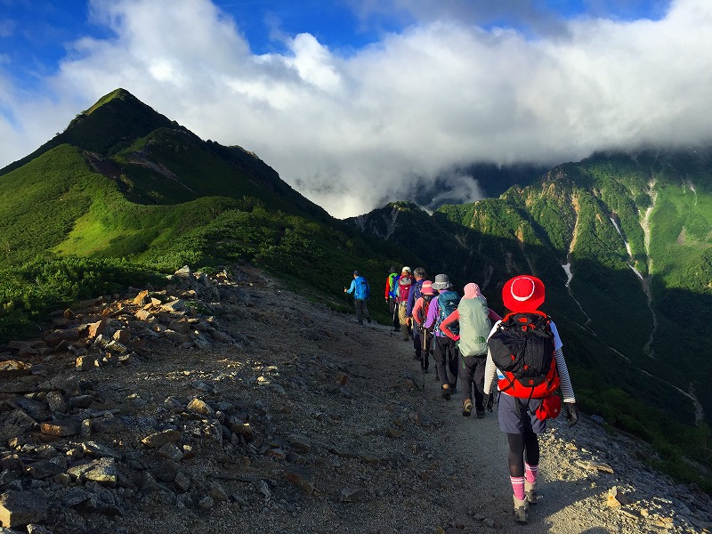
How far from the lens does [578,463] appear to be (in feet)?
25.6

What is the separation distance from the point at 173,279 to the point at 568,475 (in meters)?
13.7

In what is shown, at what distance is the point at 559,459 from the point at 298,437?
15.4ft

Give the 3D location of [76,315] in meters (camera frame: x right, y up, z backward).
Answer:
(-7.33, -1.27, -11.59)

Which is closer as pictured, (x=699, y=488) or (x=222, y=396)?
(x=222, y=396)

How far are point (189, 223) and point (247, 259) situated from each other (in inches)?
702

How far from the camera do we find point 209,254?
2700 cm

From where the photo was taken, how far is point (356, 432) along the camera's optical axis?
8359 mm

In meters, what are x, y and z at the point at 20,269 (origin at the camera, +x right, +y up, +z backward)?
(-10.96, -0.07, -14.38)

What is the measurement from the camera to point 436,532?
5.81 m

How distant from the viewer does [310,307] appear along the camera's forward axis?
21625 mm

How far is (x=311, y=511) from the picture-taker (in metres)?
5.68

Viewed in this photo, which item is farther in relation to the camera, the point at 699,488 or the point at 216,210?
the point at 216,210

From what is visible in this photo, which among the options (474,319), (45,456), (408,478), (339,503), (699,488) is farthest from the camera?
(699,488)

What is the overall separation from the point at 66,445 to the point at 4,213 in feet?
225

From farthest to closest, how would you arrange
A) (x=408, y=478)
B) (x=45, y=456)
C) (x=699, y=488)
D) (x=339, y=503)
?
(x=699, y=488) > (x=408, y=478) > (x=339, y=503) > (x=45, y=456)

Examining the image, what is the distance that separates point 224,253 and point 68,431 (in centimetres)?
2359

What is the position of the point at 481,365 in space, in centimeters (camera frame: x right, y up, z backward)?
(254, -200, -896)

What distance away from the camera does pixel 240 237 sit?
116 ft

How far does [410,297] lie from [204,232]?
25259 millimetres

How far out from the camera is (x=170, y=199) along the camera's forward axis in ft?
230

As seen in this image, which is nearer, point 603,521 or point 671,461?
point 603,521

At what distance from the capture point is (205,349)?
10.8 m
